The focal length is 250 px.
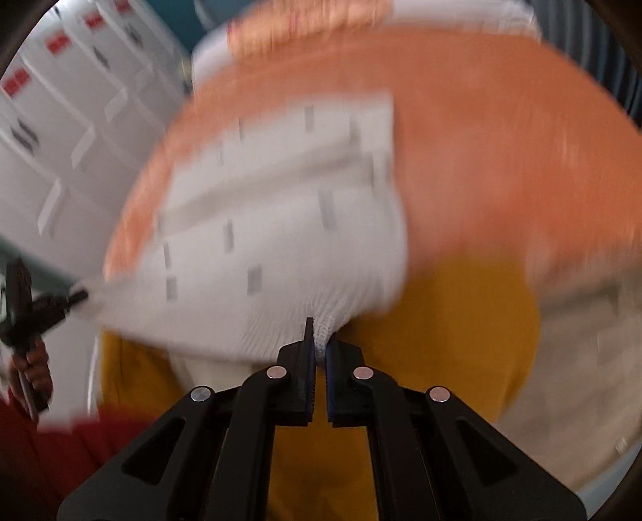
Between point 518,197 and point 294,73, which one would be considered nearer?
point 518,197

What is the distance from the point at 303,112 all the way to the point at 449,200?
13.42 inches

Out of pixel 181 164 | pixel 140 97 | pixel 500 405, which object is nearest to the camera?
pixel 500 405

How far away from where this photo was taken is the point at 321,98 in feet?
1.437

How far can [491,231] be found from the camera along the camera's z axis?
220 mm

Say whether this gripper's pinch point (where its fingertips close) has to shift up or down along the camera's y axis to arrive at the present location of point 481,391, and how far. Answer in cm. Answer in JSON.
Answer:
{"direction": "down", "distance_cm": 8.3}

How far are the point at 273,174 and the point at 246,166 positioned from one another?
0.256ft

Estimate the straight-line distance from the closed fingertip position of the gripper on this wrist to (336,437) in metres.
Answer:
0.146

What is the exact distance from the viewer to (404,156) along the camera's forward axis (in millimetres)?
300

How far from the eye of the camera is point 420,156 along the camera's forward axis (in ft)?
0.954

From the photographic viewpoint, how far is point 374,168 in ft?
0.991

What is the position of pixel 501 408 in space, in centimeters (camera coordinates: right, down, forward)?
(16.7, 13.7, 15.0)

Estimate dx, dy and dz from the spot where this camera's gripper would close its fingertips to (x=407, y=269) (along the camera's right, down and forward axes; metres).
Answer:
(0.087, -0.027, 0.110)

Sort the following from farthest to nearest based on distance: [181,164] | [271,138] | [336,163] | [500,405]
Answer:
[181,164] > [271,138] > [336,163] > [500,405]

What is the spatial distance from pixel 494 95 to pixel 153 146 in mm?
1842

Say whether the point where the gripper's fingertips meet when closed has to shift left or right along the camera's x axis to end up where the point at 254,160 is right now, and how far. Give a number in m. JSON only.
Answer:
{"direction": "left", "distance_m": 0.118}

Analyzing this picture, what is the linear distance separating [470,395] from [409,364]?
69 millimetres

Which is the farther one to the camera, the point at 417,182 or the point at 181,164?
the point at 181,164

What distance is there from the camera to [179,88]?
4.717 feet

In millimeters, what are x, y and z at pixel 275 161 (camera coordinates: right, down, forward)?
(-74, -161, 376)

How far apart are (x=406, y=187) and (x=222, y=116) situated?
591mm

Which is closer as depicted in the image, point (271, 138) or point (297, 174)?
point (297, 174)

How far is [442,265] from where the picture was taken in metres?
0.228

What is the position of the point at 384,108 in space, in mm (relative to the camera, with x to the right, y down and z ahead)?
(110, -261, 358)

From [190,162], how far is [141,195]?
22.8 centimetres

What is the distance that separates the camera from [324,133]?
0.372 meters

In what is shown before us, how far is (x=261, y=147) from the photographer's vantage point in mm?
413
